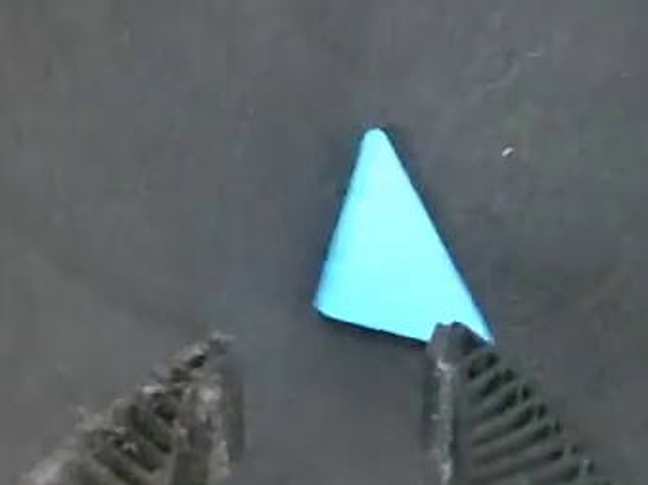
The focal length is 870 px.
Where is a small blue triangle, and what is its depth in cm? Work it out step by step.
Pixel: (392, 280)
Endpoints: (314, 296), (436, 231)
Size in pixels = sqrt((436 - 314)**2 + (296 - 231)**2) = 138 px
Actual size ~ 2.5 cm
Distance from the camera = focal length * actual size / size in pixels = 870 * 2.5 / 138 = 15.8 cm
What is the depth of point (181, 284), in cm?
15.8
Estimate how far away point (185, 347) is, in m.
0.160
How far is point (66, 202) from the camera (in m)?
0.151
